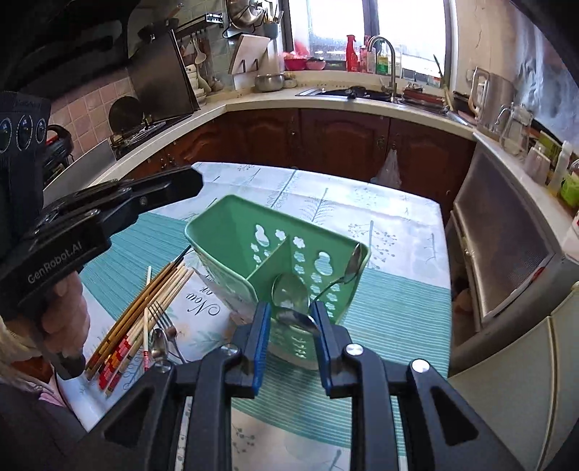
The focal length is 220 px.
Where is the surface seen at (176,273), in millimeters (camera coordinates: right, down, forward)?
(-171, 36, 299)

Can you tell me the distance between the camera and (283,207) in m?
0.389

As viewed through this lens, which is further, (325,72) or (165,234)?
(325,72)

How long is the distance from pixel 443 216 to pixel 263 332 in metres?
1.047

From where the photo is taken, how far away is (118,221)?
7.6 centimetres

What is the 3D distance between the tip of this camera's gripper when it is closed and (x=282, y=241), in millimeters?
58

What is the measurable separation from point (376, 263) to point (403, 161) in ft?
2.200

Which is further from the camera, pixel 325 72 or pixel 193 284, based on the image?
pixel 325 72

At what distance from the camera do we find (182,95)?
0.692m

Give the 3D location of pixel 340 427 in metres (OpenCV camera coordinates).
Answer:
(0.048, 0.171, 0.157)

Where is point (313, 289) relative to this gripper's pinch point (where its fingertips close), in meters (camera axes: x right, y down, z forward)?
(0.019, -0.001, 0.061)

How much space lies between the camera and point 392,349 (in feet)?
0.682

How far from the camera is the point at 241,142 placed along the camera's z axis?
36.34 inches

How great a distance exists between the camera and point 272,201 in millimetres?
405

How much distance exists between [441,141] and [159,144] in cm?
99.3

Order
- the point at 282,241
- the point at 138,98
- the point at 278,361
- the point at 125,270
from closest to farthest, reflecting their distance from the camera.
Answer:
the point at 282,241
the point at 278,361
the point at 125,270
the point at 138,98

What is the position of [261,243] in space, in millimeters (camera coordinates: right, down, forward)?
(-26, -5, 191)

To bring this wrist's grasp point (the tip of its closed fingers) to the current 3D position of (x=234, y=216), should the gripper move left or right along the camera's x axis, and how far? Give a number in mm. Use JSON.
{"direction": "left", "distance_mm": 50}

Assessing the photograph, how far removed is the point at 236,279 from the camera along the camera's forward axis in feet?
0.394

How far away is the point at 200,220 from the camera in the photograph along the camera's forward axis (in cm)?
16.2

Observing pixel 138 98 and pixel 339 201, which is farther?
pixel 138 98

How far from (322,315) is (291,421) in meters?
0.148

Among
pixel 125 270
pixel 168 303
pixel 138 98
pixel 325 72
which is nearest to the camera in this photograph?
pixel 168 303

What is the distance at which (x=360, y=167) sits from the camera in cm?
83.7

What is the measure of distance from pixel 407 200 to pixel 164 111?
3.593ft

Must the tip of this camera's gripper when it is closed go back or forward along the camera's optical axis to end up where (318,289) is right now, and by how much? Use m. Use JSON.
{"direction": "forward", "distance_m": 0.058}

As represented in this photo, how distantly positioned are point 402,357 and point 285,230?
0.613 ft
